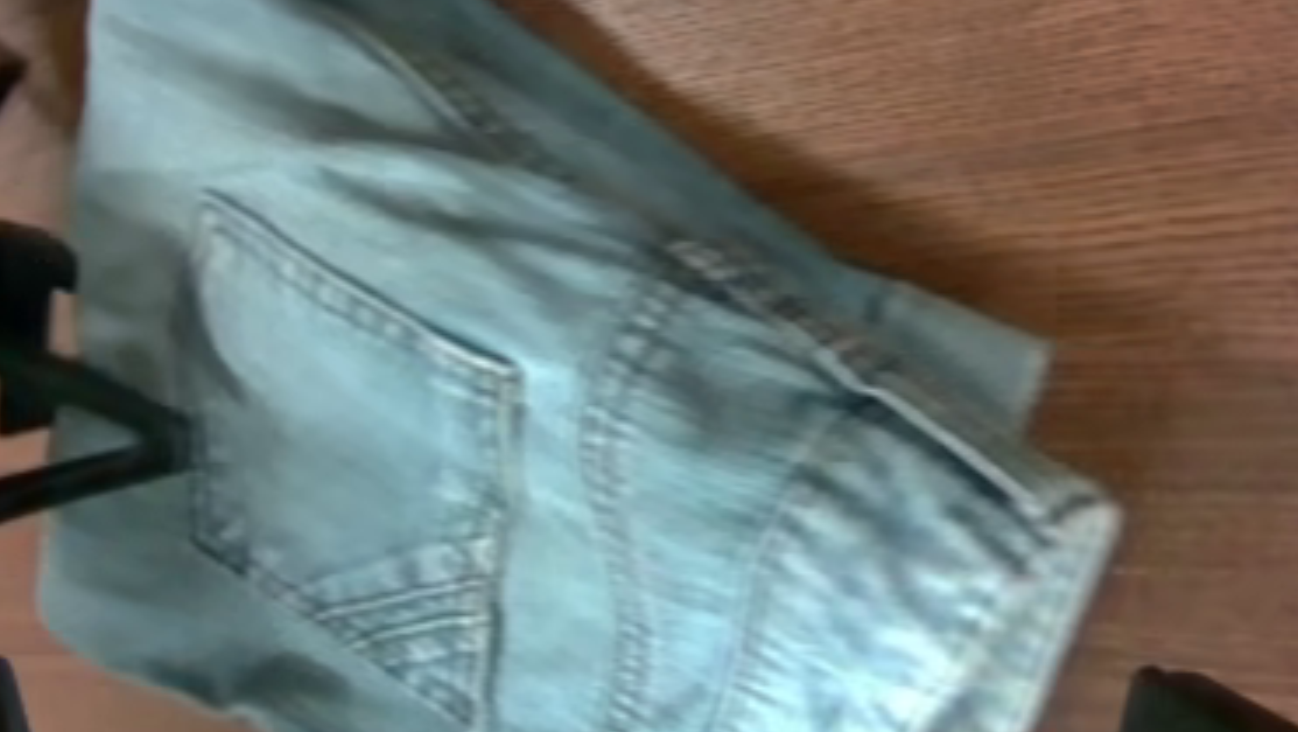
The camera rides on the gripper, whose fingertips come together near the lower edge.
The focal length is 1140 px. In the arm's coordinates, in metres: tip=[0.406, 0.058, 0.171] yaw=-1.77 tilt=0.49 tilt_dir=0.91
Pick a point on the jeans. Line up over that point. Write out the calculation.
Jeans: pixel (621, 551)
Where the gripper would land: (952, 308)
Gap right in the image ≈ -0.063 m
Gap up in the image ≈ -0.056 m
Image right, in the arm's axes = (cos(yaw), sin(yaw)) = (cos(-1.77), sin(-1.77)) = (-0.198, -0.980)
Image up, in the arm's axes = (-sin(yaw), cos(yaw)) = (0.980, -0.198)
Move = gap right * image right + gap up * image up = -0.063 * (-0.198, -0.980) + (-0.056) * (0.980, -0.198) = (-0.042, 0.073) m
New position = tip + move = (0.406, 0.058) + (-0.042, 0.073) = (0.364, 0.131) m
Distance to move = sqrt((-0.042)^2 + 0.073^2) = 0.084 m
Lined up already (within 0.02 m)? 0.084 >= 0.02, so no
